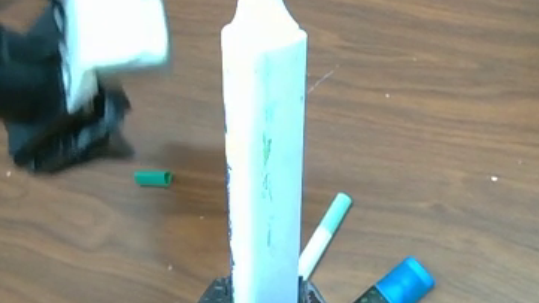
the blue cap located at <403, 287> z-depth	15.5 in.
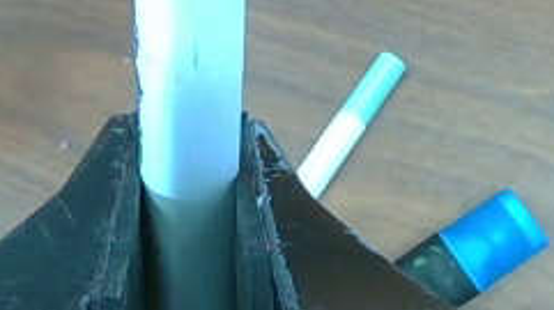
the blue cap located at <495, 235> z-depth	13.4 in.
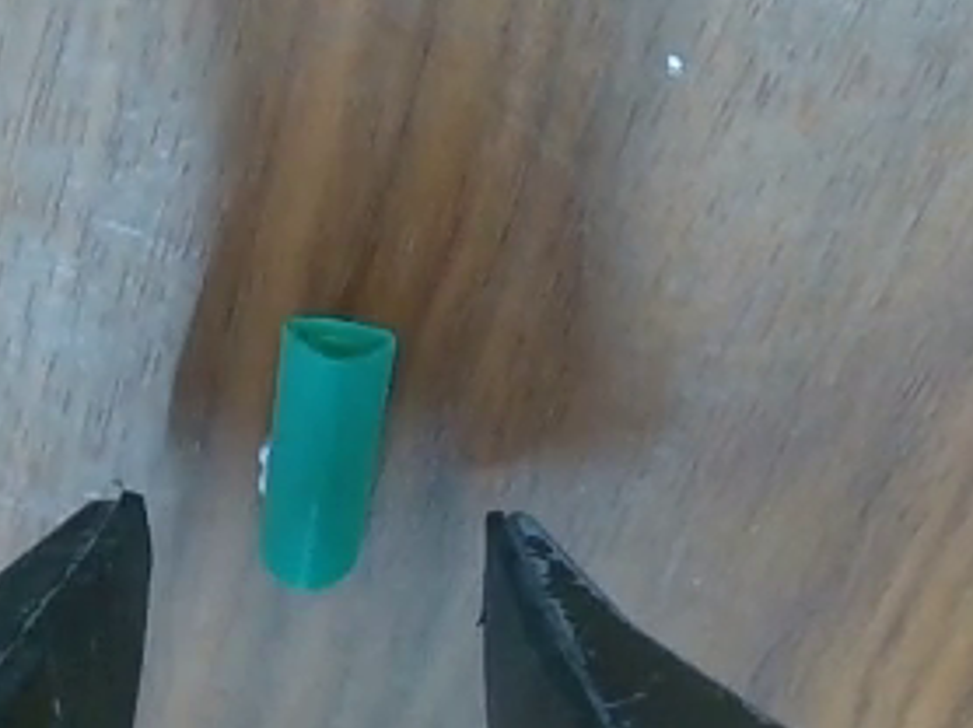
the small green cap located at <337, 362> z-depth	5.8 in.
